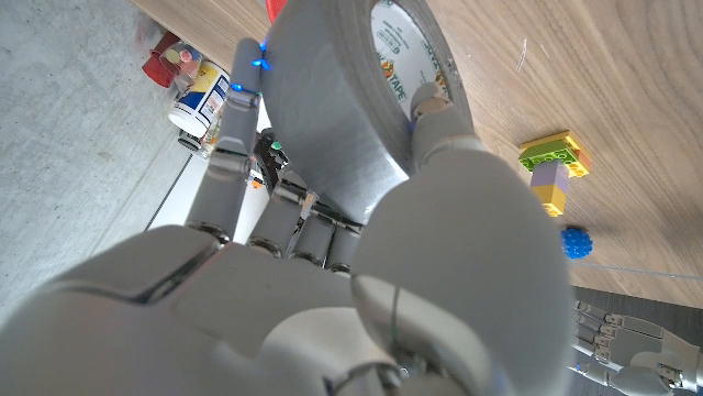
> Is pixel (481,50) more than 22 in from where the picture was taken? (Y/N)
N
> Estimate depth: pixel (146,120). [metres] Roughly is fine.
Pixel (146,120) sits 0.99 m from the camera.
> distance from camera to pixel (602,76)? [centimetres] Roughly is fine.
Pixel (602,76) sits 27 cm from the camera.
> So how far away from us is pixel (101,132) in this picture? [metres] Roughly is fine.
The depth of pixel (101,132) is 0.76 m.
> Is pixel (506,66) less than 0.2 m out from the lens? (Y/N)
N
